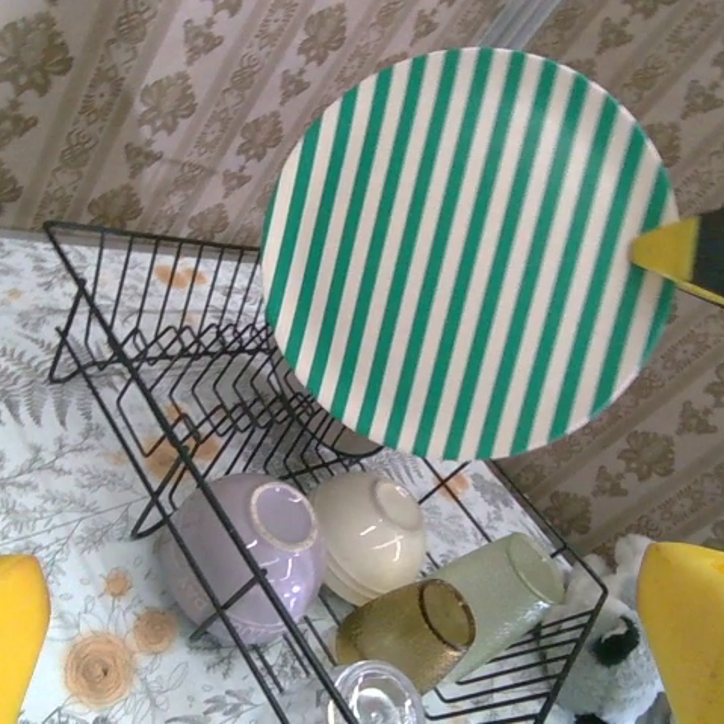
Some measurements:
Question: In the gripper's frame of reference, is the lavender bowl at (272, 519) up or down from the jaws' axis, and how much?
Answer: The up/down move of the end effector in its own frame that lines it up with the lavender bowl at (272, 519) is 18 centimetres down.

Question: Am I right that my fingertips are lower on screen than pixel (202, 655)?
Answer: No.

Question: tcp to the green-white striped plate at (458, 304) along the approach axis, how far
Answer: The green-white striped plate at (458, 304) is 27 centimetres ahead.

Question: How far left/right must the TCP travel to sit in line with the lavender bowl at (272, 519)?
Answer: Approximately 4 centimetres left.

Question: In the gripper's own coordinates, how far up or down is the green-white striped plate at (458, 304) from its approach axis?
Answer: For the arm to point straight at the green-white striped plate at (458, 304), its up/down shift in the end effector's frame is 5 centimetres down.

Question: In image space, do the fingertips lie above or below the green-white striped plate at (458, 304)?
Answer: In the 2D image, the fingertips are below the green-white striped plate at (458, 304).

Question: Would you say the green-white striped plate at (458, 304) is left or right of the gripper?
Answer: Looks like right.

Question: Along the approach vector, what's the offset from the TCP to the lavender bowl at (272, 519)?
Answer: Around 23 centimetres to go.

